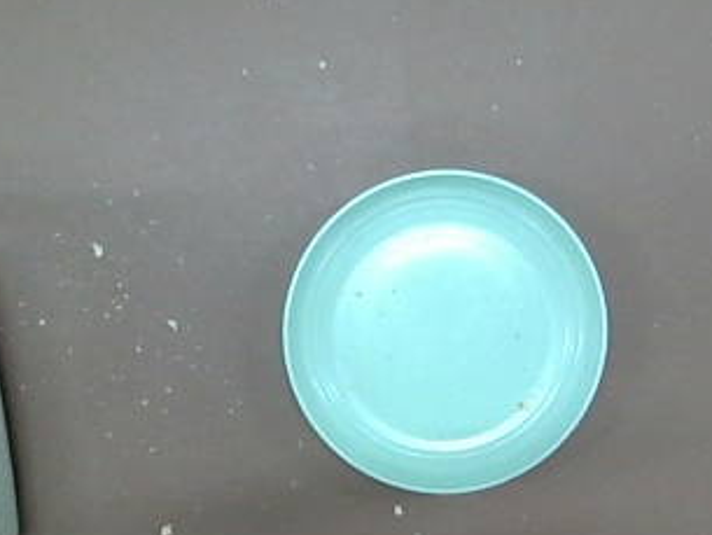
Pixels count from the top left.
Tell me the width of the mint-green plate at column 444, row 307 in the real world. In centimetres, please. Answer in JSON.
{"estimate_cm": 19.9}
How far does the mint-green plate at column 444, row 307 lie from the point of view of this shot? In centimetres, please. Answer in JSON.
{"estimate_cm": 57.1}
